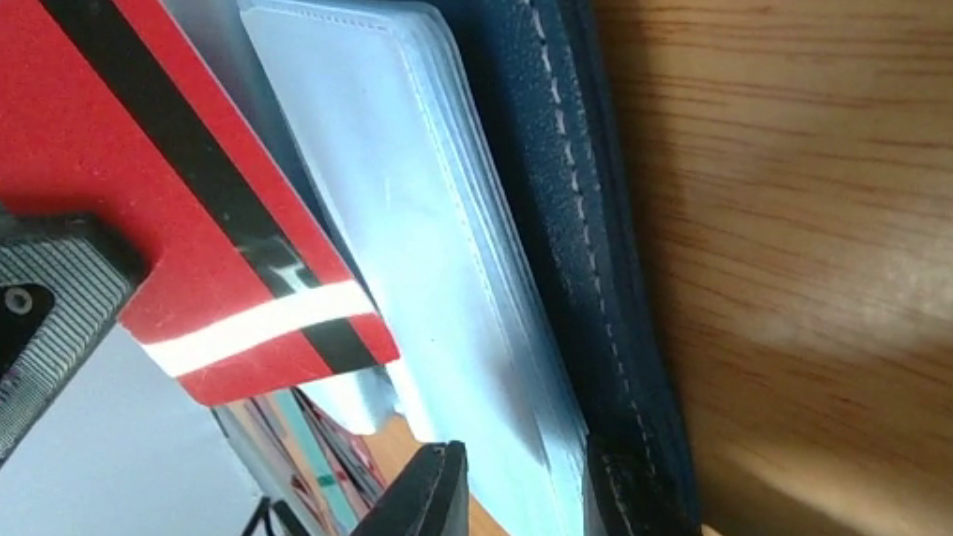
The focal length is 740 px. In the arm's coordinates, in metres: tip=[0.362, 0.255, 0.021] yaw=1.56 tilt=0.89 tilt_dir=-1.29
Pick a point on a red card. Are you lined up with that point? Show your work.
Red card: at (115, 132)
Where the gripper would land if lowered vertically: (538, 472)
Error right in the picture ≈ -0.082 m
Error up in the picture ≈ 0.021 m
Picture right, in the arm's axes = (cos(yaw), sin(yaw)) = (cos(1.56), sin(1.56)) = (0.011, 1.000)
Picture up, in the arm's axes = (-sin(yaw), cos(yaw)) = (-1.000, 0.011)
Move = error right * picture right + error up * picture up = -0.082 * (0.011, 1.000) + 0.021 * (-1.000, 0.011) = (-0.022, -0.082) m
Goal = tip + move = (0.362, 0.255) + (-0.022, -0.082) = (0.340, 0.173) m
Distance to move = sqrt((-0.022)^2 + (-0.082)^2) = 0.085 m
Lined up (within 0.02 m)? 0.085 >= 0.02, so no
